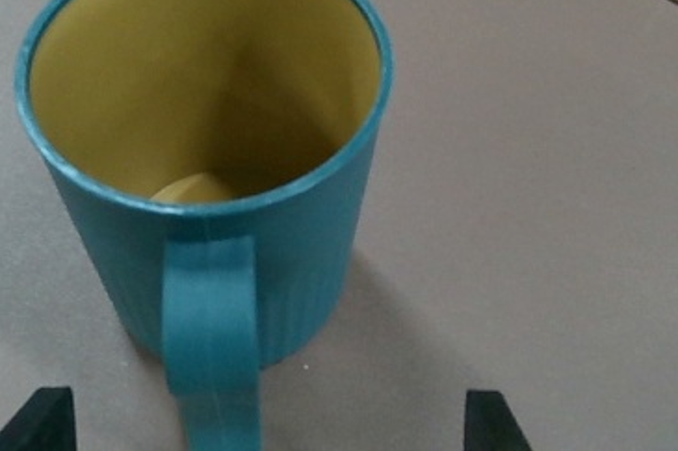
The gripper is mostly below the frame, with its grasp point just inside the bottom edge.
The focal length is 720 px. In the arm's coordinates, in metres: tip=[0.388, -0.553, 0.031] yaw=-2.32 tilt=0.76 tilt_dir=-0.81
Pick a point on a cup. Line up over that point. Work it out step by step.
Cup: pixel (203, 82)
Going straight down, the gripper lands at: (269, 435)
Error right in the image ≈ -0.022 m
Error up in the image ≈ 0.103 m
Image right, in the arm's axes = (cos(yaw), sin(yaw)) = (cos(-2.32), sin(-2.32)) = (-0.681, -0.732)
Image up, in the arm's axes = (-sin(yaw), cos(yaw)) = (0.732, -0.681)
Move = error right × image right + error up × image up = -0.022 × (-0.681, -0.732) + 0.103 × (0.732, -0.681) = (0.090, -0.054) m
New position = tip + move = (0.388, -0.553) + (0.090, -0.054) = (0.478, -0.607) m
Length of the move = √(0.090² + (-0.054)²) = 0.105 m
Lined up before moving (within 0.02 m)? 0.105 ≥ 0.02, so no
